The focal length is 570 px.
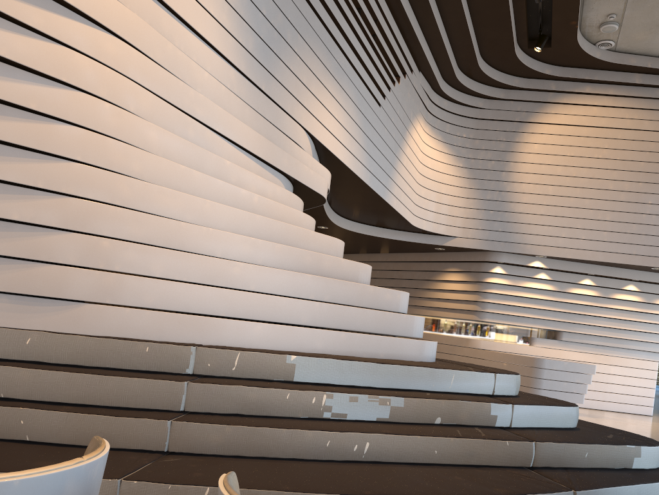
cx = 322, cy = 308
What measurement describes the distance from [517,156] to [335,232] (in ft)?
11.5

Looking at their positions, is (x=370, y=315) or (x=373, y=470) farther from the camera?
(x=370, y=315)

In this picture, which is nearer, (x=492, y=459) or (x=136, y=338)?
(x=136, y=338)

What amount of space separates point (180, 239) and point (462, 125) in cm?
816

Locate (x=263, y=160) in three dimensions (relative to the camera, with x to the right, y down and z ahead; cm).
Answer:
(-48, -120, 457)

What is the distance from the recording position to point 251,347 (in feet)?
11.4

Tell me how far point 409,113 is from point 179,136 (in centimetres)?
592

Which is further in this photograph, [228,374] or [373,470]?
[228,374]

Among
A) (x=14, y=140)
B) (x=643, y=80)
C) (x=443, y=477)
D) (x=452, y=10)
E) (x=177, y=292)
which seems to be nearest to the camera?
(x=14, y=140)

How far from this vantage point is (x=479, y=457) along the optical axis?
341cm

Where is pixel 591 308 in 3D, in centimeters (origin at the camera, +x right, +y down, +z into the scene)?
(512, -1, 1080)

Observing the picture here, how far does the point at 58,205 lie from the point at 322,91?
11.1ft

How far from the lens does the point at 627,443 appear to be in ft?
12.8

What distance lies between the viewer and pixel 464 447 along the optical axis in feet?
11.1

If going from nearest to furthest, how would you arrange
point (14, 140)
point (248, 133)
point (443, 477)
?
point (14, 140), point (443, 477), point (248, 133)

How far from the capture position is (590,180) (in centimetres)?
994

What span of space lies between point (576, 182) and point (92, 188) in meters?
9.12

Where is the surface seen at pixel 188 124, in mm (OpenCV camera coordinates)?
(-866, -1193, 3668)

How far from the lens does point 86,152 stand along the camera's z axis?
2.97 meters

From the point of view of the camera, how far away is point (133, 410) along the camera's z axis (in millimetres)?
2957

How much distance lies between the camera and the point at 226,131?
4042mm

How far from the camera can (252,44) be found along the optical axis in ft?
14.1

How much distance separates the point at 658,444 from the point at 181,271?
139 inches
